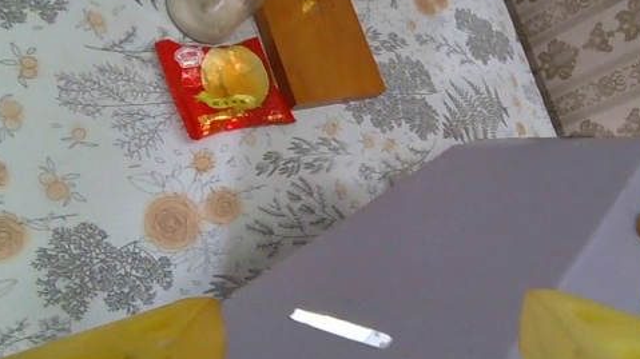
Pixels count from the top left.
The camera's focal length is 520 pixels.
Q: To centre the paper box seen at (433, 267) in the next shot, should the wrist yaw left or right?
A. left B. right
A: B. right
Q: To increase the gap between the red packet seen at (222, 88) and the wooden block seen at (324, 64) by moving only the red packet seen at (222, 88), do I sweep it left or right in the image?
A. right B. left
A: B. left
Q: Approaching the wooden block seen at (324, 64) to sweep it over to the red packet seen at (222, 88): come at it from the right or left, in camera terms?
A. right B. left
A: A. right
